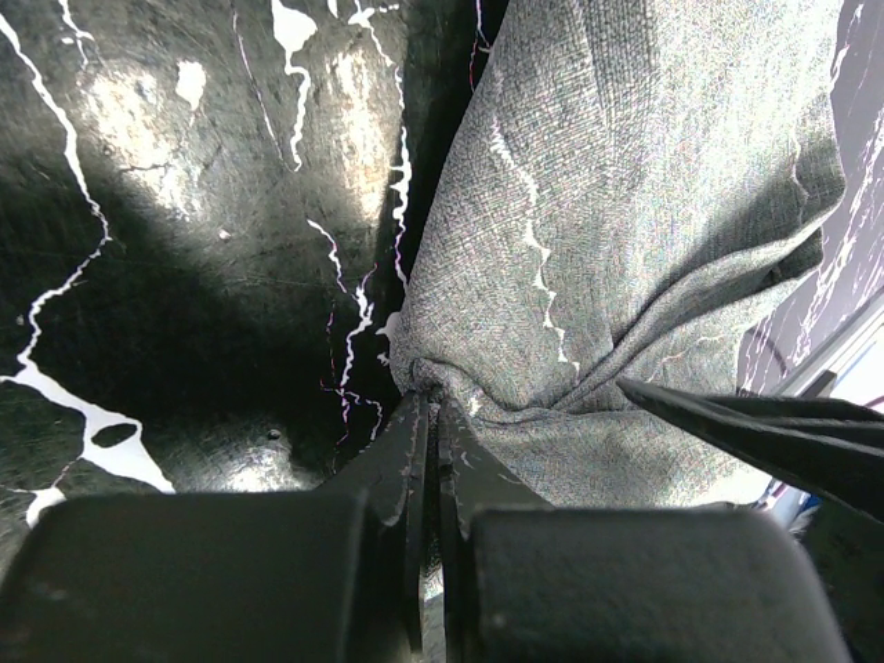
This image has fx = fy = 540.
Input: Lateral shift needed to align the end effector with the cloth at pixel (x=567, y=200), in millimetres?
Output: right 34
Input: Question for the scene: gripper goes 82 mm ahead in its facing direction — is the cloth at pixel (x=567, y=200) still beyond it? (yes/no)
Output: No
